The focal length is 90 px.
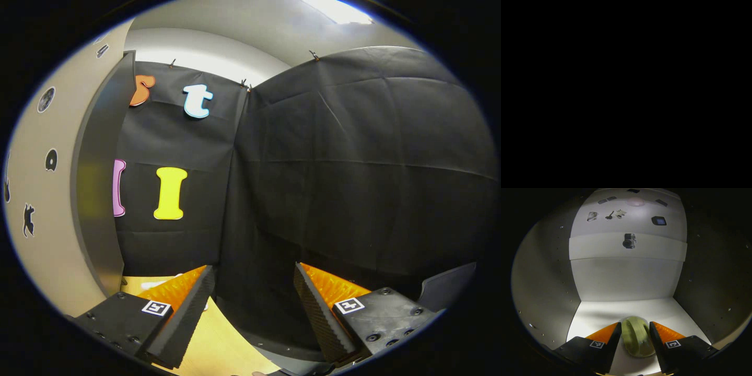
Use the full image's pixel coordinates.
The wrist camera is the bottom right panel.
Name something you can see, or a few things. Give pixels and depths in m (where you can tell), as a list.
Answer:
- pale green soap dish (637, 339)
- white cabinet floor (625, 309): 0.241 m

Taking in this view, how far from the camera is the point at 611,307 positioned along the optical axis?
0.248 m

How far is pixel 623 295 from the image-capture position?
0.273 meters

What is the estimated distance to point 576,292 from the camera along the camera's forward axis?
0.805 ft

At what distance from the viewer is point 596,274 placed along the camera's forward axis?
231 mm

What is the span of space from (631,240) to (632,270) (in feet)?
0.304

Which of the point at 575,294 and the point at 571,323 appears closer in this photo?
the point at 571,323

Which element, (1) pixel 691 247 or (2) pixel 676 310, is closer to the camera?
(1) pixel 691 247

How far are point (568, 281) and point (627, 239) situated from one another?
8.16 inches

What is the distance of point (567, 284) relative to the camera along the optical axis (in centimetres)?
19.5

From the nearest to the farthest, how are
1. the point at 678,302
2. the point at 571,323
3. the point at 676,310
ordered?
the point at 571,323, the point at 676,310, the point at 678,302

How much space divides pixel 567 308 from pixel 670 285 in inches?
13.29

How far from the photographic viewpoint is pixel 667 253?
8.29 inches

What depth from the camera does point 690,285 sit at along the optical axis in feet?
0.661

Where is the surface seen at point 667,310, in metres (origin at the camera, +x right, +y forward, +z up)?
(0.126, 0.226, -0.104)

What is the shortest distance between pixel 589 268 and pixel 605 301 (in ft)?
0.447

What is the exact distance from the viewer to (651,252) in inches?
8.20

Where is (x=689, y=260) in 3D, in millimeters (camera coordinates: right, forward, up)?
(194, 201, 77)
